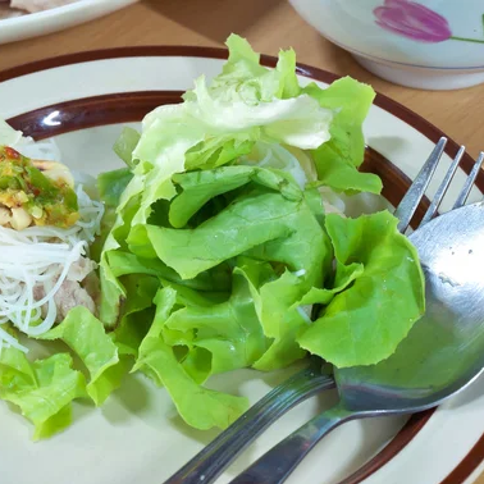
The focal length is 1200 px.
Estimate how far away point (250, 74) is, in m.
0.360
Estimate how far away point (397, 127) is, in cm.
37.7
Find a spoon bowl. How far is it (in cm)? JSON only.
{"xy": [452, 311], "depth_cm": 32.7}
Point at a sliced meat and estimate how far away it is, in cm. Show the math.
Pixel: (74, 288)
Edges: (44, 311), (96, 266)
Size in the image = sqrt((96 - 44)**2 + (311 - 266)**2) = 69 px
True size ~ 2.0 cm
Distance from the camera = focal length * true size / size in the image = 1200 * 2.0 / 69 = 34.8 cm
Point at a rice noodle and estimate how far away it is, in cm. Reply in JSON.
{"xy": [0, 259], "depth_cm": 34.4}
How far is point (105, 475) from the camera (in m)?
0.317
